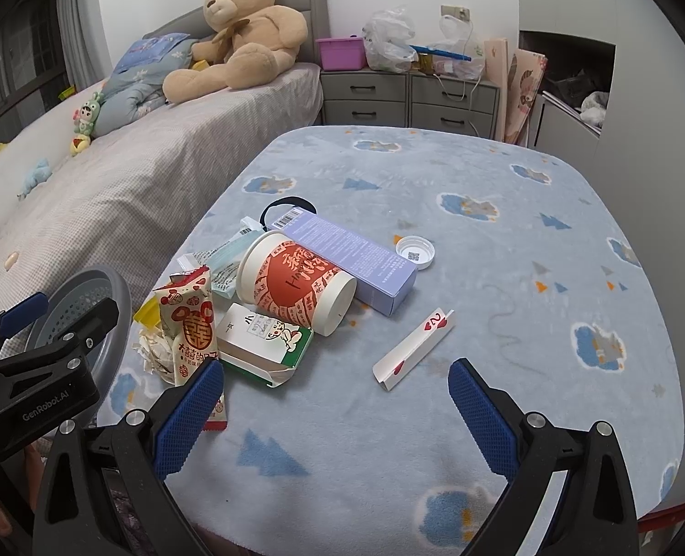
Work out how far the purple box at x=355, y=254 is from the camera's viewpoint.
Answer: 250 mm
